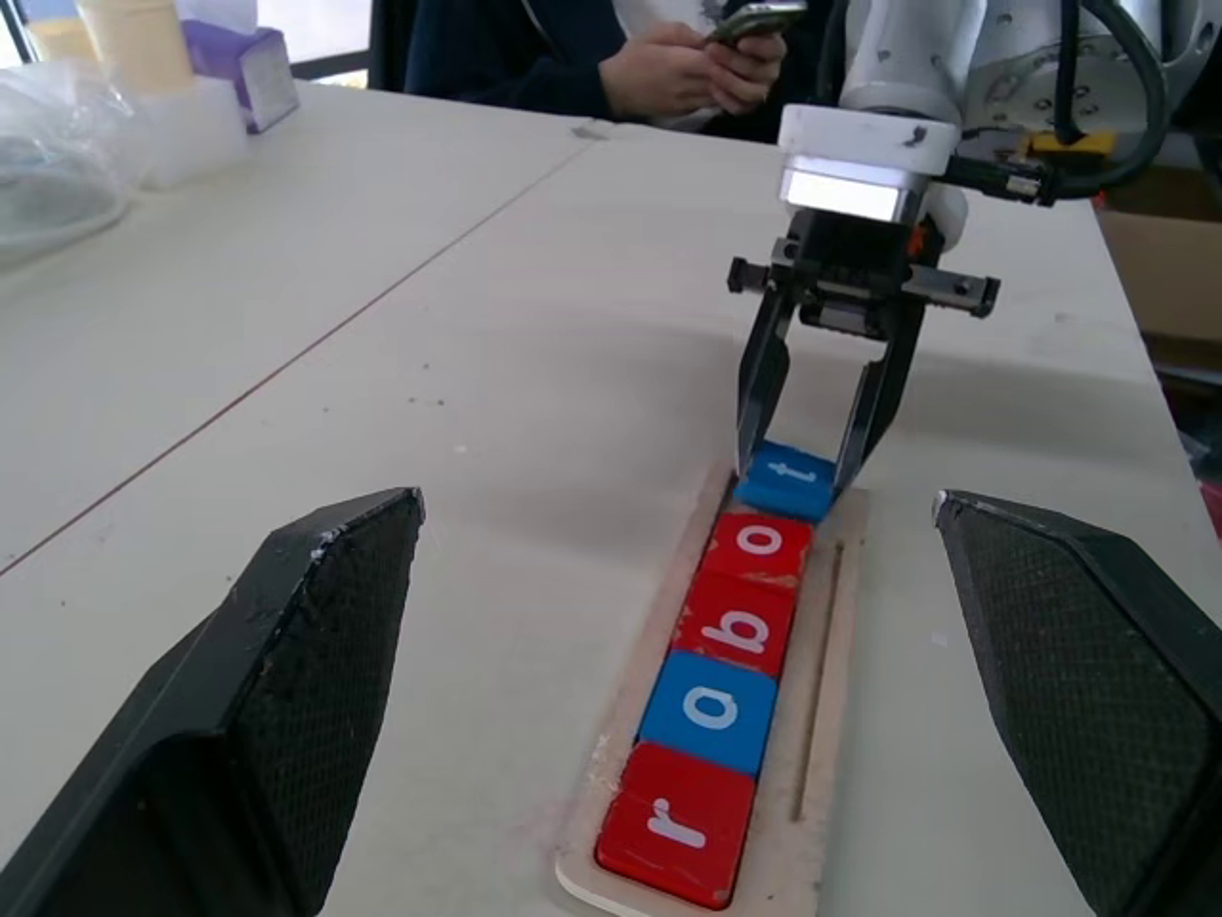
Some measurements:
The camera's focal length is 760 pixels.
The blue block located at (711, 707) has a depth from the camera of 201 mm.
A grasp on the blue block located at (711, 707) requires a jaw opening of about 31 mm.
